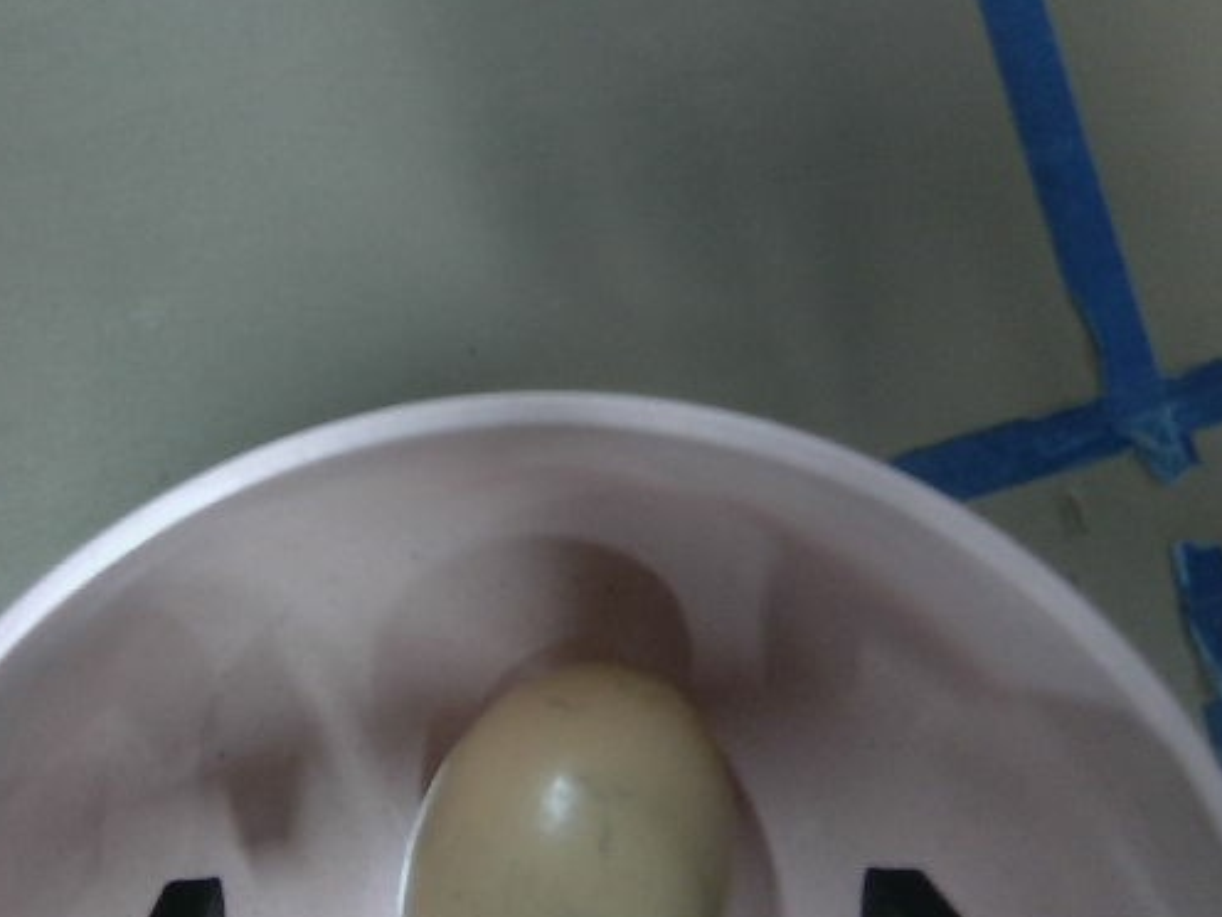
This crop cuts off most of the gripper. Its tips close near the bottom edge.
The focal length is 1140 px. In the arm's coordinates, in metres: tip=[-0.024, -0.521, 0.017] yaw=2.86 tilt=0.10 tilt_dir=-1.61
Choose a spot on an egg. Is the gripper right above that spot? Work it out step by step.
Egg: pixel (570, 856)
Going straight down, the gripper lands at: (535, 913)
Offset right in the image: about 0.003 m
Offset up in the image: about 0.013 m
Image right, in the arm's axes = (cos(yaw), sin(yaw)) = (cos(2.86), sin(2.86)) = (-0.961, 0.278)
Image up, in the arm's axes = (-sin(yaw), cos(yaw)) = (-0.278, -0.961)
Move = offset right * image right + offset up * image up = 0.003 * (-0.961, 0.278) + 0.013 * (-0.278, -0.961) = (-0.006, -0.012) m
Target = tip + move = (-0.024, -0.521) + (-0.006, -0.012) = (-0.030, -0.533) m
Distance to move = sqrt((-0.006)^2 + (-0.012)^2) = 0.013 m
Lined up (within 0.02 m)? 0.013 < 0.02, so yes
